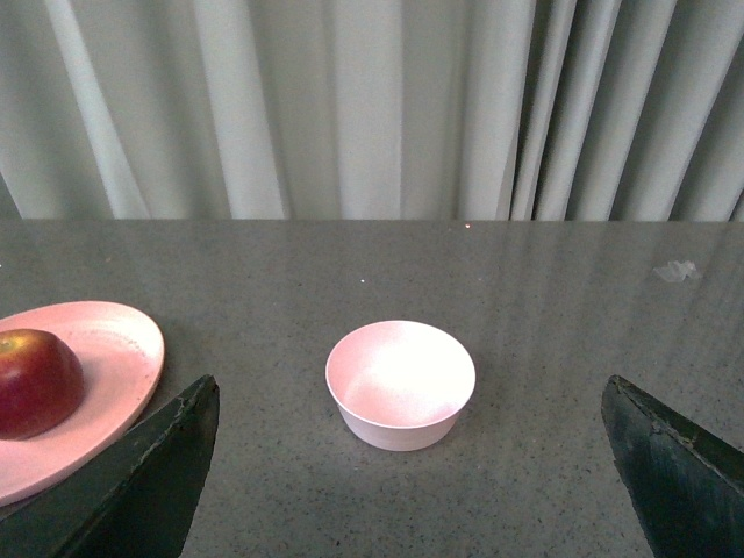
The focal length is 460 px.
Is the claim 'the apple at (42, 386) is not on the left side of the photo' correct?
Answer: No
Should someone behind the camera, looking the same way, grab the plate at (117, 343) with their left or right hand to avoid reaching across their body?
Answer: Left
